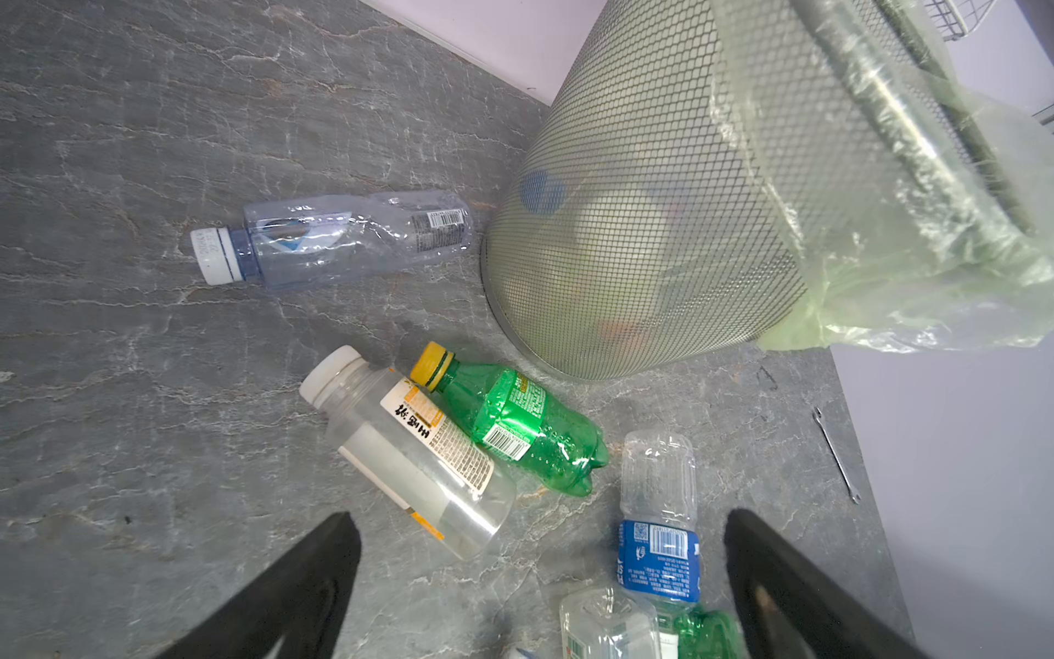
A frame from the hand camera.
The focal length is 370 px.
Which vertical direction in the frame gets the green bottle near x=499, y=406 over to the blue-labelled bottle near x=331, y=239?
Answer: up
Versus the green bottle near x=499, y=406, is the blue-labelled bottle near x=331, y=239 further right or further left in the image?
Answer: left
